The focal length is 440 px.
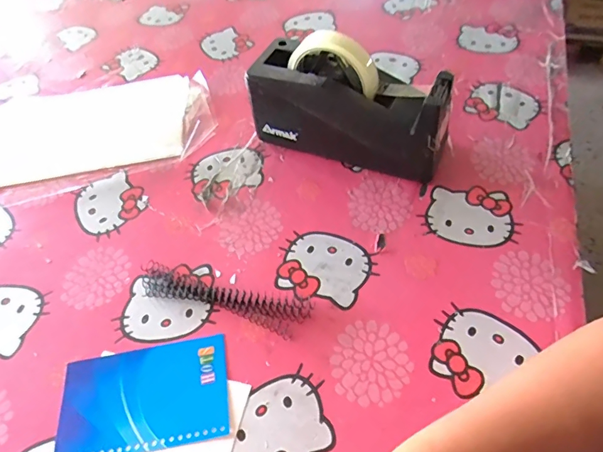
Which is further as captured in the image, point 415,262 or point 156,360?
point 415,262

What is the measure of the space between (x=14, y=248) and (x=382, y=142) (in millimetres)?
387

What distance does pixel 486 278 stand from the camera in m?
0.38

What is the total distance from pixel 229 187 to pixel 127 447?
260mm

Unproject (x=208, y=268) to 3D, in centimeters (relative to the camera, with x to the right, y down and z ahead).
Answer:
(-8.8, 4.0, 41.0)

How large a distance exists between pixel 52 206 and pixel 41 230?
3.3 cm

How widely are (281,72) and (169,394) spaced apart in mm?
311

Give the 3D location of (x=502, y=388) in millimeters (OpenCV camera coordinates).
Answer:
(121, 98, 264)

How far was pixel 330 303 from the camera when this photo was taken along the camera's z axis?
377 millimetres

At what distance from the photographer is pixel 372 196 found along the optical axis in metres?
0.45

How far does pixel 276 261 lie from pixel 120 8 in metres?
0.61

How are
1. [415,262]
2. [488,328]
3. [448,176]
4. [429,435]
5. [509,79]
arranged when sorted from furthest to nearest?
1. [509,79]
2. [448,176]
3. [415,262]
4. [488,328]
5. [429,435]

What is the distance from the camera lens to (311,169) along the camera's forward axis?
18.82 inches

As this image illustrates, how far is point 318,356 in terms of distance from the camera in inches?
13.80

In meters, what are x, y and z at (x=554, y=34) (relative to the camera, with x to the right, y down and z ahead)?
(0.340, -0.256, 0.586)

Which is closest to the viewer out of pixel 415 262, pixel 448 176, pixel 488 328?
pixel 488 328

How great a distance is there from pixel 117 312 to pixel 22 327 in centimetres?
8.4

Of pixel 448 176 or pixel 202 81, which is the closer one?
pixel 448 176

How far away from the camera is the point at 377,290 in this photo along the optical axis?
382 millimetres

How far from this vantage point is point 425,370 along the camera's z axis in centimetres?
33.8

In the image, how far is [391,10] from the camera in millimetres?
673

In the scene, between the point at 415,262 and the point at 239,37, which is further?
the point at 239,37

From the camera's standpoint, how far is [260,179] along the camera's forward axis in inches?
18.69
